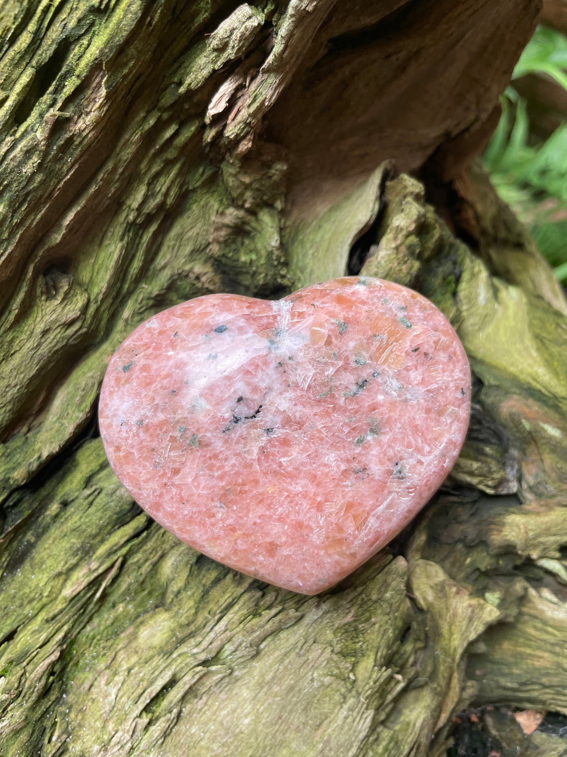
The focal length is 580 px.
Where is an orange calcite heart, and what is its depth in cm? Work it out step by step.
Pixel: (289, 422)
Edges: (105, 446), (468, 398)
Size in the image = √((468 − 105)² + (446 − 398)²) = 366 px
Physical size ≈ 7.4 cm
Depth = focal length × physical size / size in the image = 580 × 7.4 / 366 = 11.7 cm
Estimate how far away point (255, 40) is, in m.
0.116
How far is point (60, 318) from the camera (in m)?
0.126
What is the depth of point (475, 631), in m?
0.118
